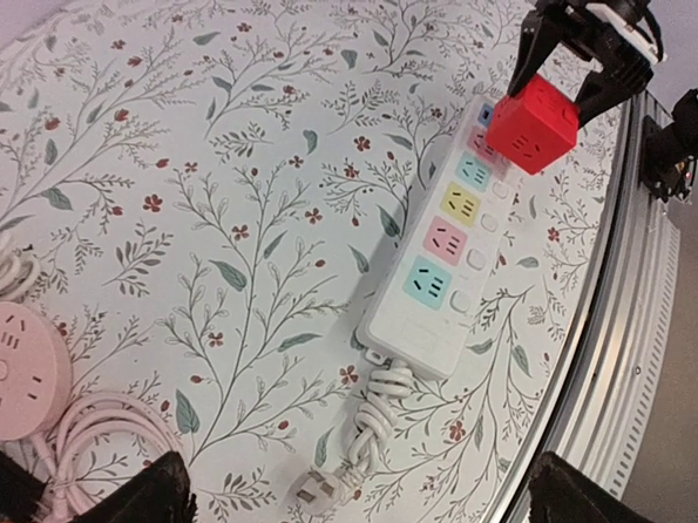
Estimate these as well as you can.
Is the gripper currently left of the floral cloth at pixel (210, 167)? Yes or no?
no

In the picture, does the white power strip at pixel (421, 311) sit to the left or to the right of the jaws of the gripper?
right

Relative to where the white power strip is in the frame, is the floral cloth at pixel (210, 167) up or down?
up

